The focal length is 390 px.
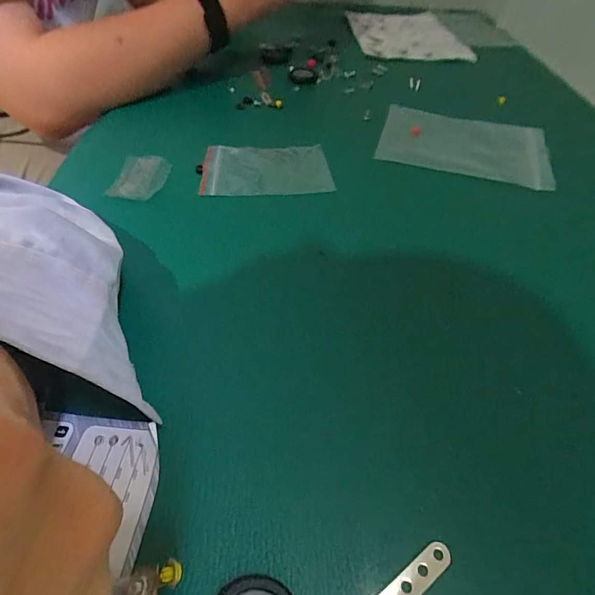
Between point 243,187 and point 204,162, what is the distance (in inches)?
1.81

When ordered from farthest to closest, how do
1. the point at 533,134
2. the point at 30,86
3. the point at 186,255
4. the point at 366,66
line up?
the point at 366,66 → the point at 533,134 → the point at 30,86 → the point at 186,255

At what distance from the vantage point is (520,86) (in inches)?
20.03

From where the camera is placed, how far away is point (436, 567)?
171mm

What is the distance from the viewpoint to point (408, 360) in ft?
1.094

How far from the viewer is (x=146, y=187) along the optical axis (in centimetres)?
33.6

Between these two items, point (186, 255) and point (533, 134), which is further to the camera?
point (533, 134)

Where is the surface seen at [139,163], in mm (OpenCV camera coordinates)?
(-143, -121, 357)

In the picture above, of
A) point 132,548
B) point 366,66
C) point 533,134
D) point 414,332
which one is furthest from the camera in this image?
point 366,66

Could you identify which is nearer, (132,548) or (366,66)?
(132,548)

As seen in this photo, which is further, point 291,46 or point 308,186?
point 291,46

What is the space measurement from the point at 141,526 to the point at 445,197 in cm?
32.9

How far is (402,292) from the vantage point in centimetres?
31.7

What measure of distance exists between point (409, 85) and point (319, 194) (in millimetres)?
304

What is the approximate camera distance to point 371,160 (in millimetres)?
394

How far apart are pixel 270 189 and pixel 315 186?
1.57 inches

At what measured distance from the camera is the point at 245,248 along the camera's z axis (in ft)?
1.012

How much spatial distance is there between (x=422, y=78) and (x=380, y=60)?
61 millimetres

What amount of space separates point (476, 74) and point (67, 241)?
1.874 feet

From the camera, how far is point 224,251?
30.5cm

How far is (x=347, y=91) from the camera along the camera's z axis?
1.601ft

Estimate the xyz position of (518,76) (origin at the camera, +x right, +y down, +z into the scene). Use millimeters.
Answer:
(285, -286, 511)

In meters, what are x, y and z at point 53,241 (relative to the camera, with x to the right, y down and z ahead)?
(-0.115, -0.026, 0.185)
